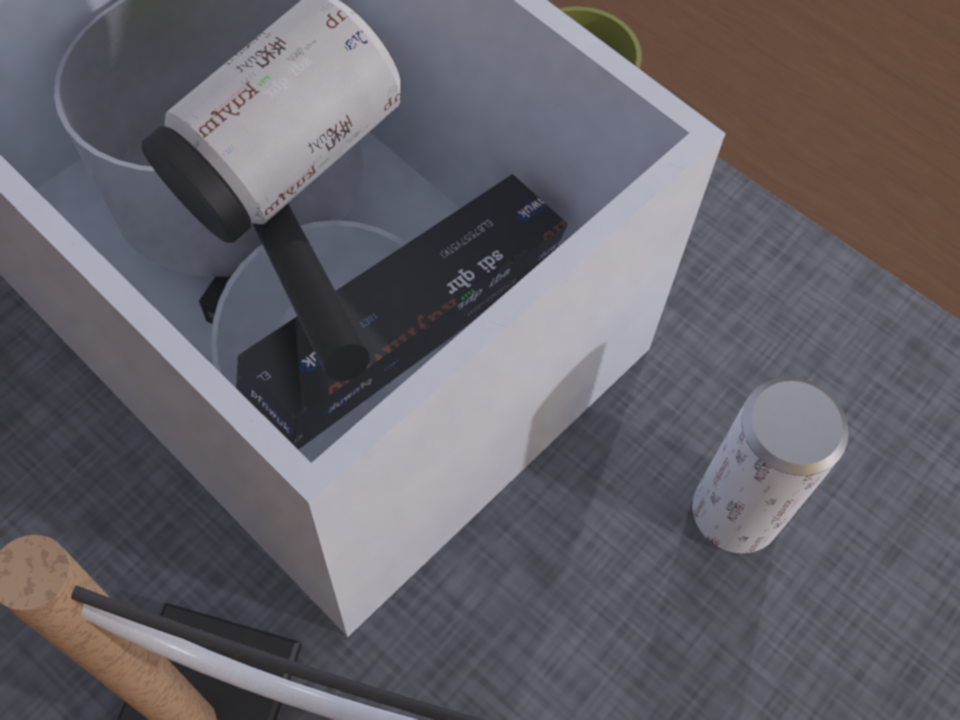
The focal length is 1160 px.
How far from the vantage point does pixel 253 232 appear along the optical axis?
679mm

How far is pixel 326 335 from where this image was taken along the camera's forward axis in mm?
526

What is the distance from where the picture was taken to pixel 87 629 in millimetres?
400

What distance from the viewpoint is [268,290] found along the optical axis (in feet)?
2.246

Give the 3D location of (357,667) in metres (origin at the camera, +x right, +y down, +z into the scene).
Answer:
(-0.068, 0.171, 0.644)

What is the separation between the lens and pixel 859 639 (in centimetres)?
66.0

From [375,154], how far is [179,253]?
0.170m

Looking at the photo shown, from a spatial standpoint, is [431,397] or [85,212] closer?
[431,397]

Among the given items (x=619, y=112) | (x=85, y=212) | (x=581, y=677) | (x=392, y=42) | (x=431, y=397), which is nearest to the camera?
(x=431, y=397)

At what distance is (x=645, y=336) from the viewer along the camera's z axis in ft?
2.322

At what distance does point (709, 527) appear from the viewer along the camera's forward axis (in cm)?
66.6

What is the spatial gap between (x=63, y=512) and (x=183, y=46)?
309 mm

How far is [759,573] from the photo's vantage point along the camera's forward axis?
2.216 ft

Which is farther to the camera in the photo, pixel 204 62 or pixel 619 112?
pixel 204 62

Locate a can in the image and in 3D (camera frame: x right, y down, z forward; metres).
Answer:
(769, 464), at (0.141, 0.051, 0.566)

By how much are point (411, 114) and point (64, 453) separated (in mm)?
300

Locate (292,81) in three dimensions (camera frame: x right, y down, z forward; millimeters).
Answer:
(-90, -133, 554)

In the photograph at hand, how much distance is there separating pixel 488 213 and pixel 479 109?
69 millimetres
